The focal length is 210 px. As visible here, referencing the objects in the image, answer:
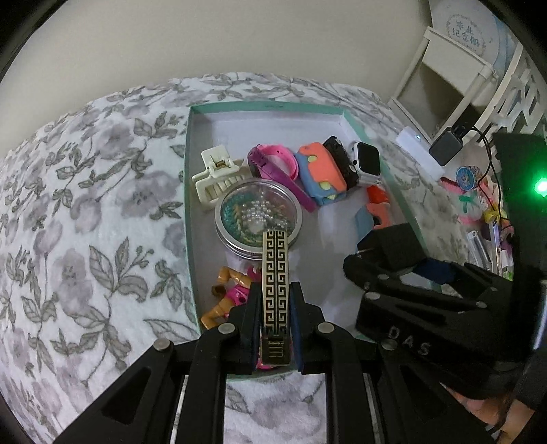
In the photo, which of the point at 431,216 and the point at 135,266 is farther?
the point at 431,216

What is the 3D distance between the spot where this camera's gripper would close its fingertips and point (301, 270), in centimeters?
5.6

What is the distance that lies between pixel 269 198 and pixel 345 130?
0.206 metres

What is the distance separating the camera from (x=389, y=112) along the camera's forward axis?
1.233 feet

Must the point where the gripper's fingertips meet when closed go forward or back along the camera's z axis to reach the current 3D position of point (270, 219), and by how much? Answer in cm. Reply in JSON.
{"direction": "forward", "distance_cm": 3.6}

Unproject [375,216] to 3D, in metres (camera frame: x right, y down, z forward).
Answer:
(0.106, -0.019, 0.197)

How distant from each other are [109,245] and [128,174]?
3.52 inches

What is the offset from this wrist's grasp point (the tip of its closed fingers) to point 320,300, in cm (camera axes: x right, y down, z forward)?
(4.1, 2.2, 4.2)

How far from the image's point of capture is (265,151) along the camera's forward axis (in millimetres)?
219

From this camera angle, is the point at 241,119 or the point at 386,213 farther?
the point at 241,119

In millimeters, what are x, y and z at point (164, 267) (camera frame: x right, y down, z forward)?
(-94, 29, 164)

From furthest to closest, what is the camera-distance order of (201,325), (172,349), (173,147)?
1. (173,147)
2. (201,325)
3. (172,349)

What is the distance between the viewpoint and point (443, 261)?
0.130m

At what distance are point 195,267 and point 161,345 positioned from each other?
10.7cm

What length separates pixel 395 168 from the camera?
276 mm

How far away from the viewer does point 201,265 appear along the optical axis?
169 mm

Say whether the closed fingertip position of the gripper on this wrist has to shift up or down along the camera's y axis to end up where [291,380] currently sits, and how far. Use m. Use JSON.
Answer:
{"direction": "down", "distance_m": 0.085}

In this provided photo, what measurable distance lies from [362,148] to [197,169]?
17.9 cm

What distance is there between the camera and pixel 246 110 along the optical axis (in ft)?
0.806

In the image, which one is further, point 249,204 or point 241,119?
point 241,119

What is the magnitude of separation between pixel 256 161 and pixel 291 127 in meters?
0.139

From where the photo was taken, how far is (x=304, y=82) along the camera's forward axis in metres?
0.352

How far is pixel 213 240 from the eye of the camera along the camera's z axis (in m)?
0.180

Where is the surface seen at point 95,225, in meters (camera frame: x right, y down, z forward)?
(-0.188, -0.010, 0.165)

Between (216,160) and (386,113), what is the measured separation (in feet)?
1.387

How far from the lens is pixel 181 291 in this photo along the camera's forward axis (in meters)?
0.159

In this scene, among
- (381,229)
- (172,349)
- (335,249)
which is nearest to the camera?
(172,349)
